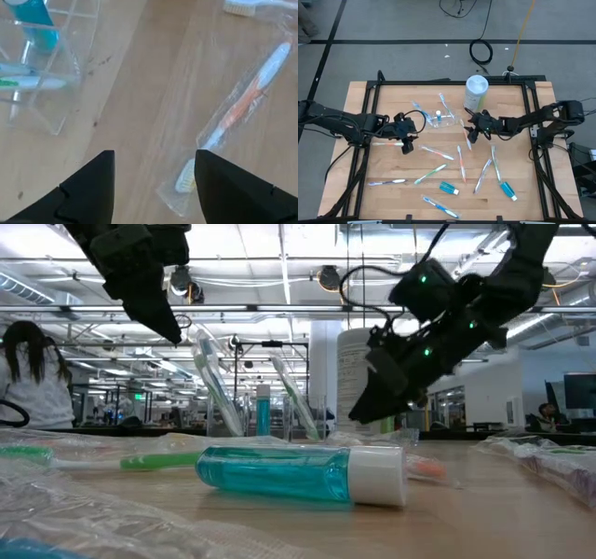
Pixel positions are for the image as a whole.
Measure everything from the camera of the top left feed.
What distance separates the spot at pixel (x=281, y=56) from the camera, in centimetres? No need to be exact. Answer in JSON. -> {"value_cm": 28}
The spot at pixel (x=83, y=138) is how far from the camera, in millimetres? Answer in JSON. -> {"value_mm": 248}
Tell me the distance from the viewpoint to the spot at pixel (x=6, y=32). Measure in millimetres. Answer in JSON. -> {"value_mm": 277}
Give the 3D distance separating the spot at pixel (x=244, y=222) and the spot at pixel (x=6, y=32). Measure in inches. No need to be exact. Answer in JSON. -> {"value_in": 11}
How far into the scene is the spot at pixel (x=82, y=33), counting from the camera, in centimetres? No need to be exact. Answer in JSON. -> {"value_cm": 28}
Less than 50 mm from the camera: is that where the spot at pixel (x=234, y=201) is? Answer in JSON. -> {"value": false}
